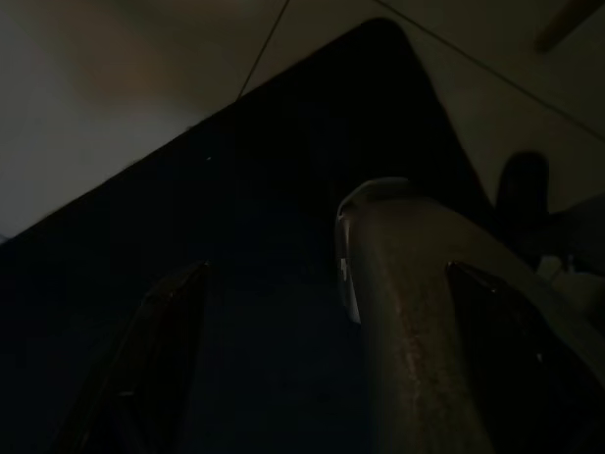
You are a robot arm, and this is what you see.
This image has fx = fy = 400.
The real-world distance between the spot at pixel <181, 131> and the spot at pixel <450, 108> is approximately 38 centimetres.
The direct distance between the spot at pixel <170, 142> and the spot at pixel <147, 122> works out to 4 centimetres.
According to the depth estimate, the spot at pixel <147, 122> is 55 centimetres from the camera.
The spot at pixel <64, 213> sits 58 centimetres from the camera.
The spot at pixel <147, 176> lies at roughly 58 centimetres from the camera.
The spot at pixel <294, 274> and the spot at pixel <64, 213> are 35 centimetres apart.
